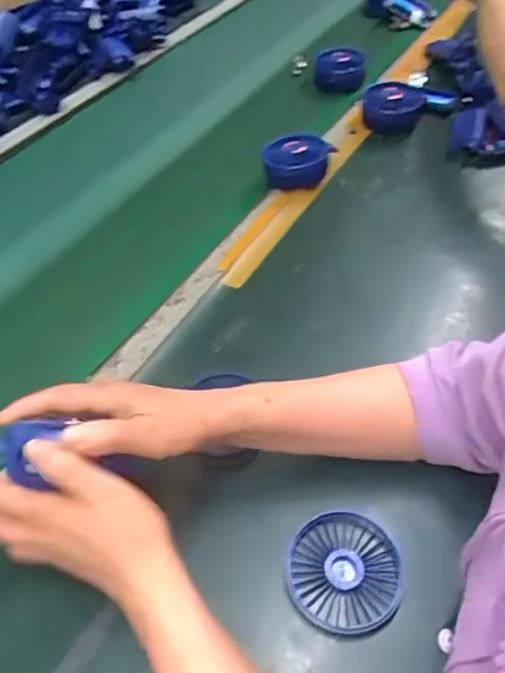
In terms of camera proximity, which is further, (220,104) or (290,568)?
(220,104)

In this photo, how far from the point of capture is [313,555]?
456mm

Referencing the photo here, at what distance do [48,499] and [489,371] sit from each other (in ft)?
1.02

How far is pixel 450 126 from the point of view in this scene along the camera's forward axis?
0.81 meters

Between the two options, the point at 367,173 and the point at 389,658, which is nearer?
the point at 389,658

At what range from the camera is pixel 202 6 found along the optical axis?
119.2 cm

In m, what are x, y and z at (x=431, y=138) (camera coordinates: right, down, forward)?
(0.255, -0.282, 0.808)

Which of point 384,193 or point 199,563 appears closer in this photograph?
point 199,563

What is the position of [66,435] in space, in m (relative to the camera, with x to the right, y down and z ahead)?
(-0.119, 0.064, 0.372)

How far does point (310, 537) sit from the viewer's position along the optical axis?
465mm

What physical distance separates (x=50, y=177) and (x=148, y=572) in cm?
74.2

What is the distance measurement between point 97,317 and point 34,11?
1.898ft

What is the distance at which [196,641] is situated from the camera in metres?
0.35

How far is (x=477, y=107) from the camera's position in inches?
32.09

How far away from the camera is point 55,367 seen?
722 millimetres

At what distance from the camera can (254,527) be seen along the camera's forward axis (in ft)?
1.60

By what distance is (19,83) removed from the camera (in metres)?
0.92

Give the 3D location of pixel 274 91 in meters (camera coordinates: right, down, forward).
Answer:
(0.035, -0.382, 0.885)

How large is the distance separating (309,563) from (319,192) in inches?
18.70

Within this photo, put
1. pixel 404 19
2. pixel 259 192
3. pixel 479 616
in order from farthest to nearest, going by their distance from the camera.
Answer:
pixel 404 19 > pixel 259 192 > pixel 479 616

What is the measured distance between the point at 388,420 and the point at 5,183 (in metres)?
0.69

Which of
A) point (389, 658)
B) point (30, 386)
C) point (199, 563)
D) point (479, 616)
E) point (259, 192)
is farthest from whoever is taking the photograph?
point (259, 192)

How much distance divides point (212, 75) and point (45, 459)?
0.95 metres
